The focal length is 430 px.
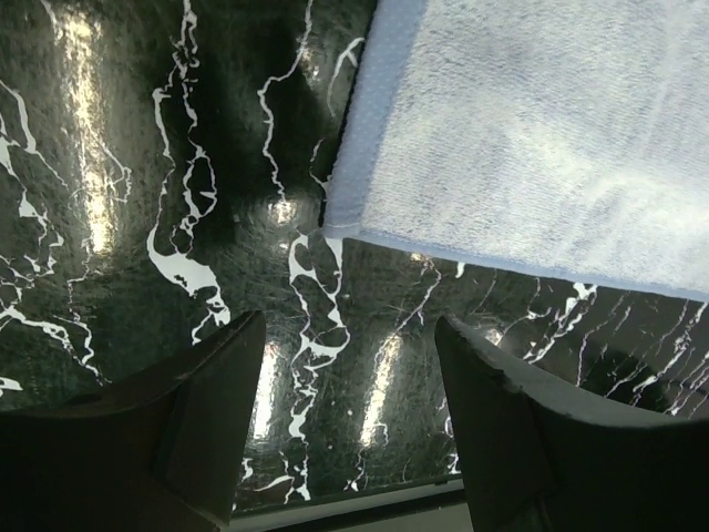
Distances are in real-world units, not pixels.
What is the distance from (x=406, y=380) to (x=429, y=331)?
0.118ft

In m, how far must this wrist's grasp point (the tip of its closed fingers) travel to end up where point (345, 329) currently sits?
0.066

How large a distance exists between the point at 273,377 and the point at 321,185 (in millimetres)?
102

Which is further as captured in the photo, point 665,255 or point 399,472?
point 399,472

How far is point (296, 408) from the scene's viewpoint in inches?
9.20

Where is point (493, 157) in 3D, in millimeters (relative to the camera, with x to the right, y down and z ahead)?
(60, -49, 188)

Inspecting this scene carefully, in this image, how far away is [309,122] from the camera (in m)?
0.157

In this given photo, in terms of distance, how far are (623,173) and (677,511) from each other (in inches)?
8.16

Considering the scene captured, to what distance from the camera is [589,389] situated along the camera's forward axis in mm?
319

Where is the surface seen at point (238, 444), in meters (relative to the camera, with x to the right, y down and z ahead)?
(-0.033, 0.049, 0.119)

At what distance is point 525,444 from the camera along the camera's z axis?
0.248 feet

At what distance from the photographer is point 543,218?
213mm

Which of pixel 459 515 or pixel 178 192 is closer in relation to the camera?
pixel 178 192

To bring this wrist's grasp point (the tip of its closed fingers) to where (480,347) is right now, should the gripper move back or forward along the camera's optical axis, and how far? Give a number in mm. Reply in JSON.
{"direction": "back", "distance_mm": 39}

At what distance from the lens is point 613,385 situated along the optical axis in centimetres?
32.7

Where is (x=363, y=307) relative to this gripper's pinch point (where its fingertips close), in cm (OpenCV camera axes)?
(0.6, -0.1, 6.2)

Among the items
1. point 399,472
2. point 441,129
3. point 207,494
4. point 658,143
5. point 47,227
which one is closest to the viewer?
point 207,494

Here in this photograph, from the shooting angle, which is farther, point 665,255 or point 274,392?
point 665,255

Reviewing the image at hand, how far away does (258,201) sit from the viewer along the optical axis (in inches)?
6.56

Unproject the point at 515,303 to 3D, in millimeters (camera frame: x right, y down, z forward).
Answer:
(90, 19, 243)

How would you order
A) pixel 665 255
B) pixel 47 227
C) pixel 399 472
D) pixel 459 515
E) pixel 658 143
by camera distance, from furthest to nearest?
1. pixel 459 515
2. pixel 399 472
3. pixel 665 255
4. pixel 658 143
5. pixel 47 227

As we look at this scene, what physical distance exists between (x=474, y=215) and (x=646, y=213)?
0.110 meters

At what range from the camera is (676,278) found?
275 millimetres

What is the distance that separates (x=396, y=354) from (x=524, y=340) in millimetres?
86

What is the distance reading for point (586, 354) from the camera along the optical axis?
292 millimetres

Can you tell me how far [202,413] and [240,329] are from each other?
3.5 cm

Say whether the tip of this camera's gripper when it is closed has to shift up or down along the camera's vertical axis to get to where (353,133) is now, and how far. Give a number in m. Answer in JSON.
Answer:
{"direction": "up", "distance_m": 0.071}
